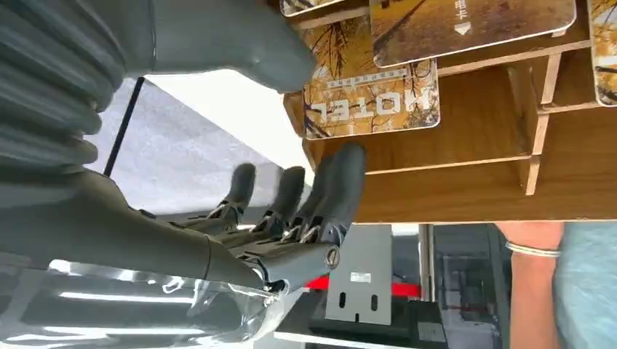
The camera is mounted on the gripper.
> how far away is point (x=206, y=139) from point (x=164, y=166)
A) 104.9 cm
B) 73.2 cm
B
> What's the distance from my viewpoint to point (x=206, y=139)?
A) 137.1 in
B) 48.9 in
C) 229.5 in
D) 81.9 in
D
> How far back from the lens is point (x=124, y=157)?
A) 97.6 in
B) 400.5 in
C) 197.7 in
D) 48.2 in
A
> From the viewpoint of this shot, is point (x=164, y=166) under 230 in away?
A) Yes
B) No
A
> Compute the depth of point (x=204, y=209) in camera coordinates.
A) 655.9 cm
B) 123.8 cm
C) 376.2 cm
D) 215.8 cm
C
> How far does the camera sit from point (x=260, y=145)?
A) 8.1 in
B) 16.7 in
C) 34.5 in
B
